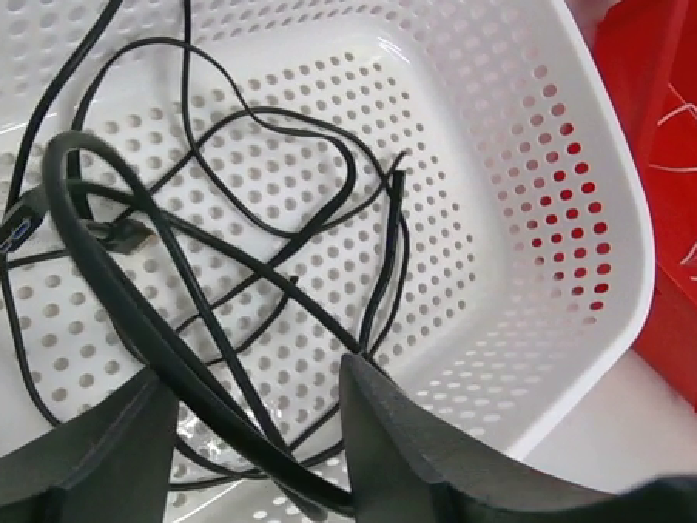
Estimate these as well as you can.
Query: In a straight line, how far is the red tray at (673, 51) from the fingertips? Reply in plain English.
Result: I estimate 15.9 inches.
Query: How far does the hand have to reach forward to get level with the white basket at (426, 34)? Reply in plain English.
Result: Something like 10.5 inches.
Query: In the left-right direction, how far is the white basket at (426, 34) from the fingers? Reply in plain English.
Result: 3.8 inches to the right.
